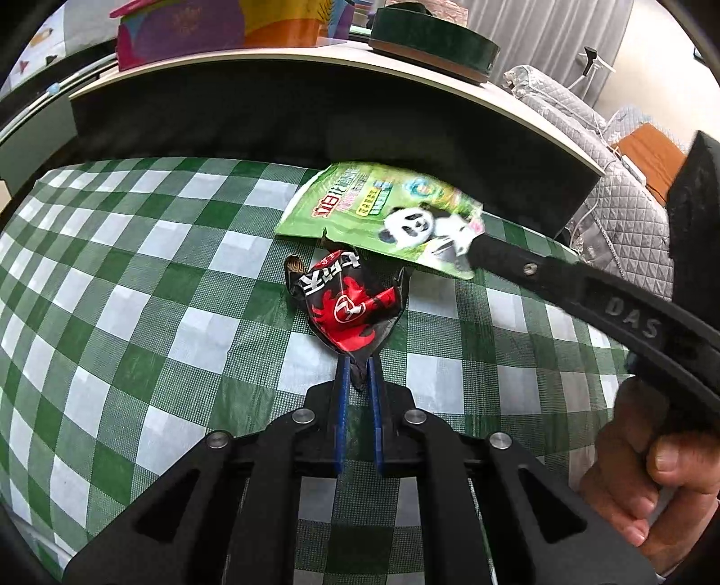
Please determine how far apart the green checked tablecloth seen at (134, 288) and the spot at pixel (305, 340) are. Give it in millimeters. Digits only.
111

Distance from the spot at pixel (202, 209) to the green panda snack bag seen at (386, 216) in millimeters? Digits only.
128

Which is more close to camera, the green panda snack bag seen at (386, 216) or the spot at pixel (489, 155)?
green panda snack bag seen at (386, 216)

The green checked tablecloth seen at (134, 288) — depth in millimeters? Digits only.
124

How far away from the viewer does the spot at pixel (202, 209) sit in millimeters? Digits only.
167

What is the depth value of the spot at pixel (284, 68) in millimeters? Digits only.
145

